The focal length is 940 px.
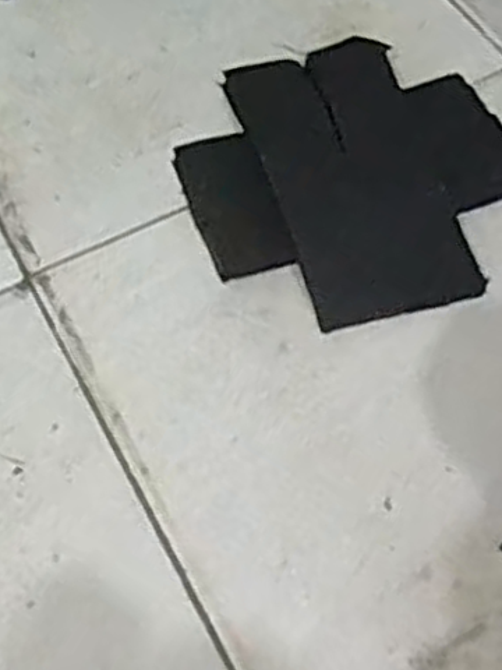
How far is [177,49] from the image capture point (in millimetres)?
689

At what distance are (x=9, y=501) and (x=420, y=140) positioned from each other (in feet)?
1.170

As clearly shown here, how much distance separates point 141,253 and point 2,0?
26.1cm

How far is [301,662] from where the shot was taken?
1.624 ft

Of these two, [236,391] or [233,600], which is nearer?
[233,600]

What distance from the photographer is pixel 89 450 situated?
21.32 inches

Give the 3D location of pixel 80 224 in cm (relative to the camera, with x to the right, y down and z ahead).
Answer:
(-11.3, -7.3, 61.4)

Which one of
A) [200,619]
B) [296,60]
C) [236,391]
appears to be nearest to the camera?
[200,619]

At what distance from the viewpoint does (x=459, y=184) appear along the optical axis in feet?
2.062

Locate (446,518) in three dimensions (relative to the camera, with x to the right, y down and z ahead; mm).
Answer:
(108, 100, 533)

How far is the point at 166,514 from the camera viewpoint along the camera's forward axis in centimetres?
52.4

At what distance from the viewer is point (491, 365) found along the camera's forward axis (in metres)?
0.575

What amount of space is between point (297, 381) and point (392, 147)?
184 mm

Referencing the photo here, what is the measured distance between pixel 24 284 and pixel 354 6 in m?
0.339

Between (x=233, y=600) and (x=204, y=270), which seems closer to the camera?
(x=233, y=600)

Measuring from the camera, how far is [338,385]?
56.6 cm

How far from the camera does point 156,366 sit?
566 millimetres

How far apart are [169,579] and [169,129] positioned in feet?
1.007

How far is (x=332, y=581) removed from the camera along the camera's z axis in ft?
1.683

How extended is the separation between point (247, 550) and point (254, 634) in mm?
42

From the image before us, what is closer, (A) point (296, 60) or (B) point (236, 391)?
(B) point (236, 391)

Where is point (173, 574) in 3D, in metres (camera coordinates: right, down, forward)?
(-0.041, 0.125, 0.508)

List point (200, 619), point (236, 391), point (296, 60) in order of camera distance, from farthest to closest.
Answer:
1. point (296, 60)
2. point (236, 391)
3. point (200, 619)
